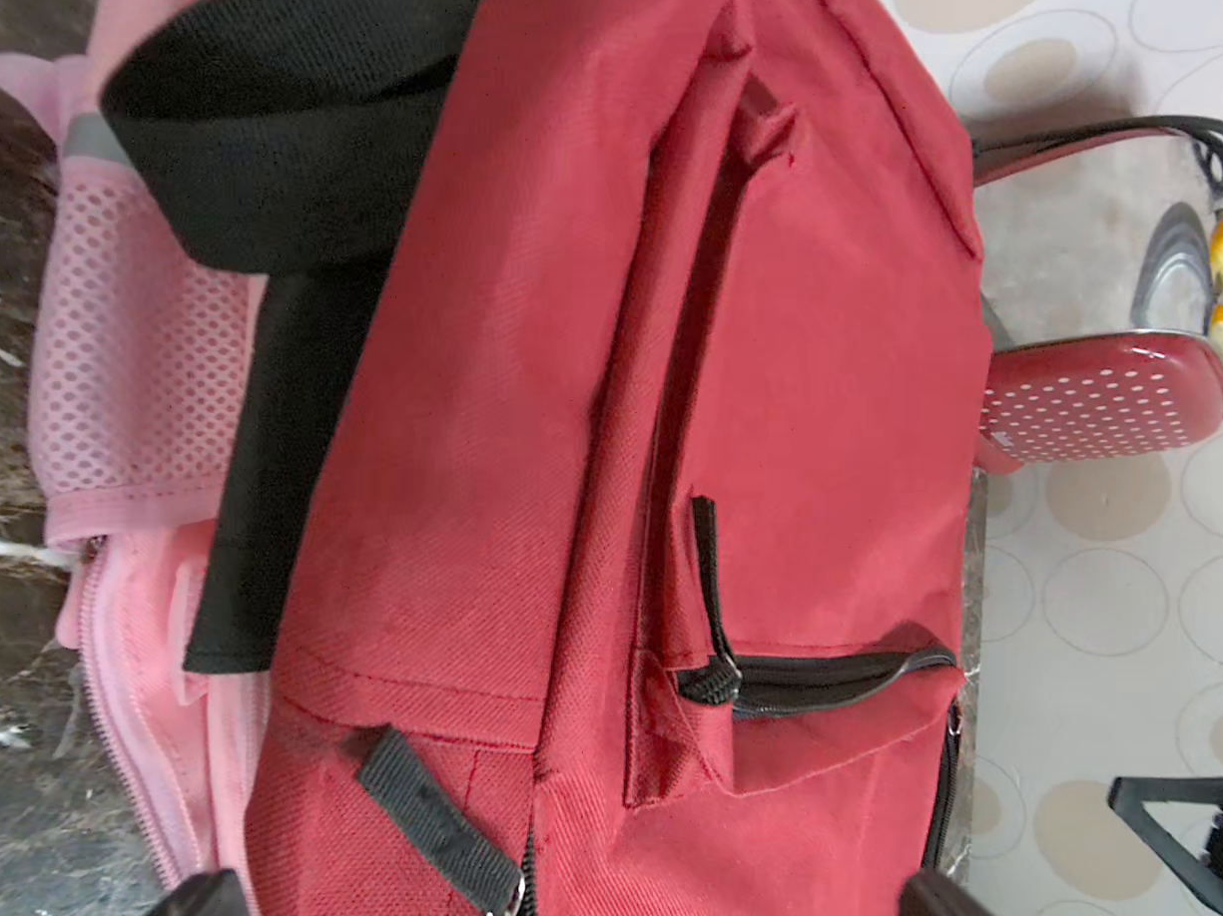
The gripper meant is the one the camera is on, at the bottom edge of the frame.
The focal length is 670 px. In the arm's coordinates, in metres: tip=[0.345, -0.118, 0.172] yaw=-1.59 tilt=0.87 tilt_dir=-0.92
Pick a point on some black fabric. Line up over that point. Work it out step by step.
Black fabric: at (396, 776)
Where the gripper would land: (416, 815)
Offset right in the picture ≈ -0.004 m
Offset up in the picture ≈ 0.007 m
Picture right, in the arm's axes = (cos(yaw), sin(yaw)) = (cos(-1.59), sin(-1.59)) = (-0.019, -1.000)
Picture up, in the arm's axes = (-sin(yaw), cos(yaw)) = (1.000, -0.019)
Move = offset right × picture right + offset up × picture up = -0.004 × (-0.019, -1.000) + 0.007 × (1.000, -0.019) = (0.007, 0.004) m
Goal = tip + move = (0.345, -0.118) + (0.007, 0.004) = (0.352, -0.114) m
Distance to move = √(0.007² + 0.004²) = 0.008 m
Lined up already (within 0.02 m)? 0.008 < 0.02, so yes
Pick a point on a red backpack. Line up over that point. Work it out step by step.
Red backpack: at (616, 672)
Where the gripper would land: (416, 815)
Offset right in the picture ≈ 0.055 m
Offset up in the picture ≈ 0.018 m
Picture right, in the arm's axes = (cos(yaw), sin(yaw)) = (cos(-1.59), sin(-1.59)) = (-0.019, -1.000)
Picture up, in the arm's axes = (-sin(yaw), cos(yaw)) = (1.000, -0.019)
Move = offset right × picture right + offset up × picture up = 0.055 × (-0.019, -1.000) + 0.018 × (1.000, -0.019) = (0.017, -0.055) m
Goal = tip + move = (0.345, -0.118) + (0.017, -0.055) = (0.362, -0.173) m
Distance to move = √(0.017² + (-0.055)²) = 0.058 m
Lined up already (within 0.02 m)? 0.058 ≥ 0.02, so no
